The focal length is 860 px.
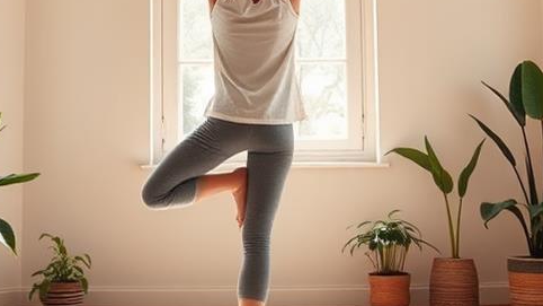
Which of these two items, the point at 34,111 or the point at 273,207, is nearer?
the point at 273,207

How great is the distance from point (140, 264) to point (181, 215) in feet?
1.07

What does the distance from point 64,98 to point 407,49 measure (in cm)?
179

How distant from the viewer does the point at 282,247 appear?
4401 mm

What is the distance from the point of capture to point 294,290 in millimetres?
4378

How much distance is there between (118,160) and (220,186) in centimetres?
196

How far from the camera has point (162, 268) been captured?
4383mm

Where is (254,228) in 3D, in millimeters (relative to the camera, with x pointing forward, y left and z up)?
(2554, 52, -222)

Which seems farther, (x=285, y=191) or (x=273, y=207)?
(x=285, y=191)

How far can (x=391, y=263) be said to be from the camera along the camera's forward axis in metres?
4.14

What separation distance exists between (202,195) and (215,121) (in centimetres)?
23

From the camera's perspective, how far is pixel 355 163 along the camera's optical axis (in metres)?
4.45

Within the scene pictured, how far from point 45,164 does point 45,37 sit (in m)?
0.66

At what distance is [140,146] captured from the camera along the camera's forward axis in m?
4.39

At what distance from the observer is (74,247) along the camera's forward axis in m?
4.40

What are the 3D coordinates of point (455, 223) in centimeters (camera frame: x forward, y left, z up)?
(444, -94, -35)

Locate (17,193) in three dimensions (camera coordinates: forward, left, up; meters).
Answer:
(4.41, 1.30, -0.21)

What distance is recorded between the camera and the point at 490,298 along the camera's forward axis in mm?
4427

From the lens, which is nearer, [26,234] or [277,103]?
[277,103]

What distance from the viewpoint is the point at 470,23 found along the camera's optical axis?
14.7ft

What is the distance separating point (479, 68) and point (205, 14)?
148 cm
